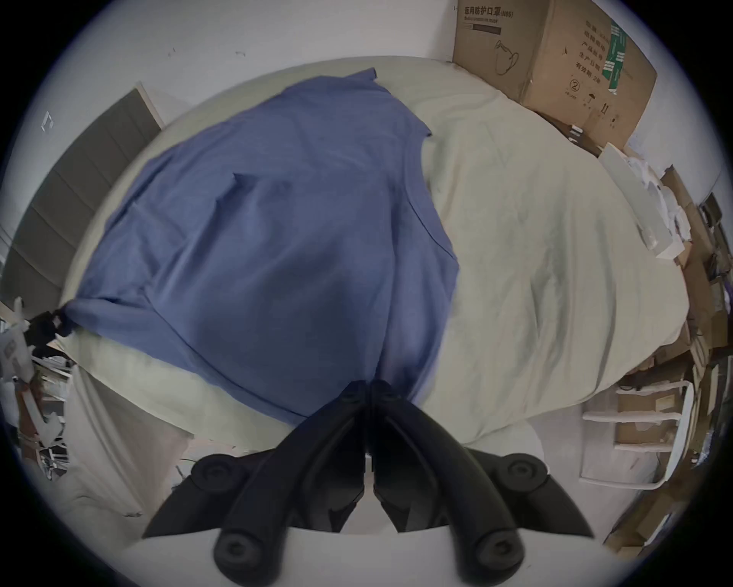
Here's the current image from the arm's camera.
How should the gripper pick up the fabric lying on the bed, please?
Pinch it gently by an edge or corner and lift slowly so that it doesn't snag or bunch up.
Estimate the camera's range to pixel 302,404. Use cm.
11.4 cm
Which object has the greater depth, the shirt located at 277,222 or pixel 465,437?
the shirt located at 277,222
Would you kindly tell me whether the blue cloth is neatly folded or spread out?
Spread out, with some creases
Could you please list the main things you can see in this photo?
A piece of blue fabric on a bed with a pale cover, a grey headboard, cardboard boxes, a white chair-like frame and black gripper jaws are in view.
What's the range from the camera to pixel 490,440 in cm?
10.4 cm
